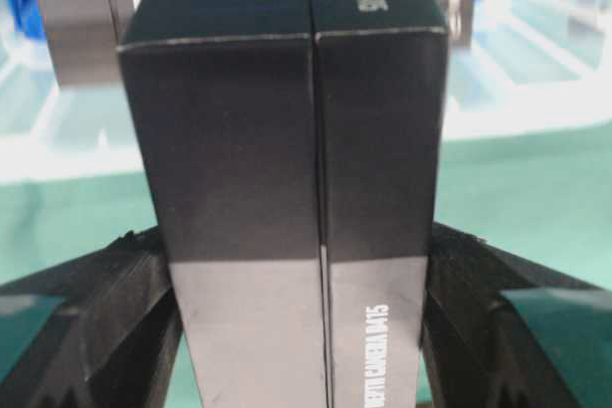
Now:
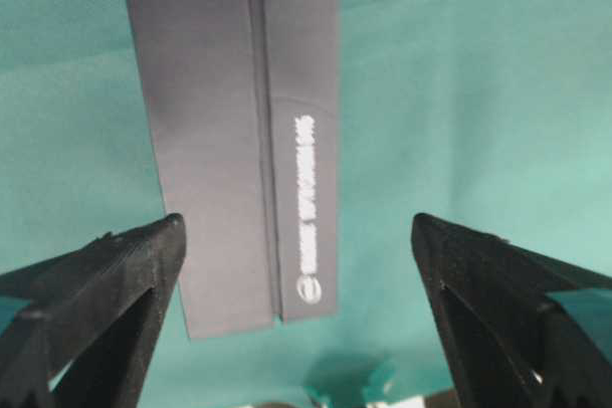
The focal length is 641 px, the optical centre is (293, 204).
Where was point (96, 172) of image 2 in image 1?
hidden
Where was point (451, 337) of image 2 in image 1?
on the gripper
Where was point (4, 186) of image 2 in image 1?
hidden
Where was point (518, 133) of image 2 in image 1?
hidden
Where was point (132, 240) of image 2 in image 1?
on the gripper
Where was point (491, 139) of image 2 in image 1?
hidden
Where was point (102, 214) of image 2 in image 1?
hidden
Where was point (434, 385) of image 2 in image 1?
hidden
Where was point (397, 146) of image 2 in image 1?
hidden
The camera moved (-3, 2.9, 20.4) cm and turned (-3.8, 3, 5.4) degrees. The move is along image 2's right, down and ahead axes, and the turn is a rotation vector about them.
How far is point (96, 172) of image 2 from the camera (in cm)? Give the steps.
Same point in image 1: hidden, so can't triangulate
Depth ~ 27.7 cm
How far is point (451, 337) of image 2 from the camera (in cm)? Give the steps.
Same point in image 1: it moves with the camera, so can't triangulate
Depth ~ 13.6 cm
